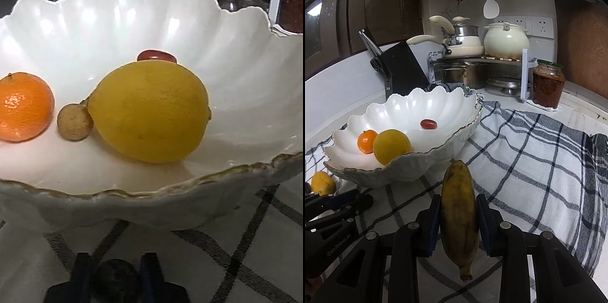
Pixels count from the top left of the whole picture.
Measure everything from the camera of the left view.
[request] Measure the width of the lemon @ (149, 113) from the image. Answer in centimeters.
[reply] 5.7 cm
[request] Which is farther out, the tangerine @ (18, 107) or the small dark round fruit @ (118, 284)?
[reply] the tangerine
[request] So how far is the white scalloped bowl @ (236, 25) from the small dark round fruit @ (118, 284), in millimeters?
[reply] 240 mm
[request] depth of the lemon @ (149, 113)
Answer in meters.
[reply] 0.128 m
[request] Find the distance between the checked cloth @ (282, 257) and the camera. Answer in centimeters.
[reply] 12.9 cm
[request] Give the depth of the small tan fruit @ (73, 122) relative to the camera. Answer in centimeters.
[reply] 16.4 cm
